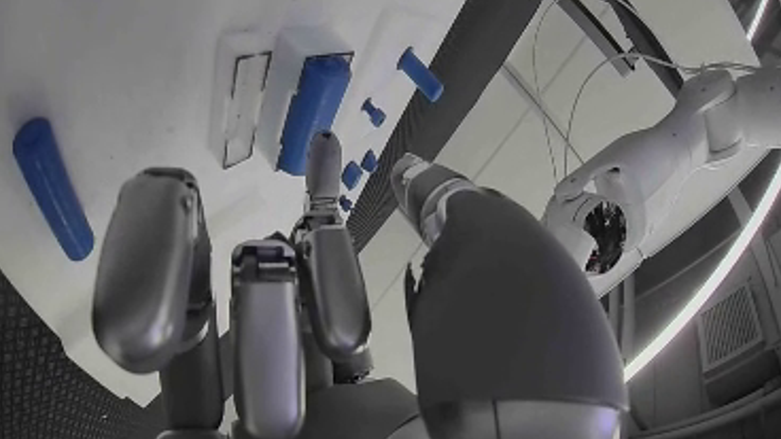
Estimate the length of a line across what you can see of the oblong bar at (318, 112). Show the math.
Real size: about 2.5 cm
Edge pixels: (290, 104), (334, 118)
Apparent size = sqrt((334 - 290)^2 + (118 - 104)^2) = 46 px
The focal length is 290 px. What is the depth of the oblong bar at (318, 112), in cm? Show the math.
Depth = focal length * real size / apparent size = 290 * 2.5 / 46 = 15.8 cm
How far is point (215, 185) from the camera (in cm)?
15.2
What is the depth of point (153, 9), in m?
0.068
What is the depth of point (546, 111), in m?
1.350
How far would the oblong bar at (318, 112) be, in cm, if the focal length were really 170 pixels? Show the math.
Depth = focal length * real size / apparent size = 170 * 2.5 / 46 = 9.2 cm
